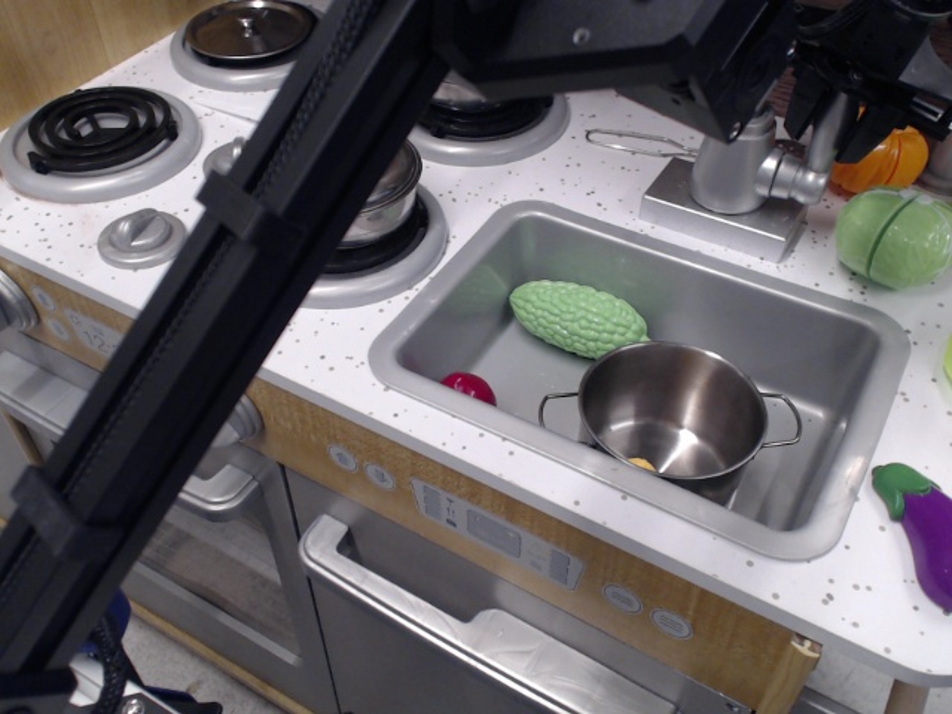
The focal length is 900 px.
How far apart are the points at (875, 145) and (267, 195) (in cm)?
40.5
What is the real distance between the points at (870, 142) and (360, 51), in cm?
38.9
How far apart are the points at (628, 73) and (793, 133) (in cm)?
37.3
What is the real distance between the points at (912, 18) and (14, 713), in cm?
44.3
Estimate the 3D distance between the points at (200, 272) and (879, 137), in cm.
41.1
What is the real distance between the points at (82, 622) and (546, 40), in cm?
15.8
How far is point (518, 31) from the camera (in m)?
0.185
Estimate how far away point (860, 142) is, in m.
0.487
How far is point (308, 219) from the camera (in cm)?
18.4
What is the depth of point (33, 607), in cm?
18.5
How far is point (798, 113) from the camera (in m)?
0.496
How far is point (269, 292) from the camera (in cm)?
18.6
